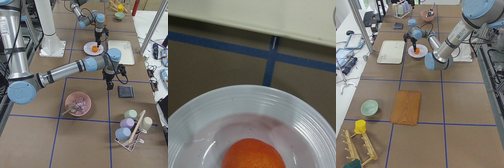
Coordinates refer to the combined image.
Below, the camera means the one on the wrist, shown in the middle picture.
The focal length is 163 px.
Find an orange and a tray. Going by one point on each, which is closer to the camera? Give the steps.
Orange: at (253, 154), depth ≈ 15.5 cm
Tray: at (264, 13), depth ≈ 19.3 cm
Comparison: 15.5 < 19.3
Answer: orange
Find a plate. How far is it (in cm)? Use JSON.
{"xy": [239, 97], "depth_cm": 16.4}
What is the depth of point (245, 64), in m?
0.197
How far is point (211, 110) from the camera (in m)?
0.165
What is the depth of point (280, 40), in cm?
19.7
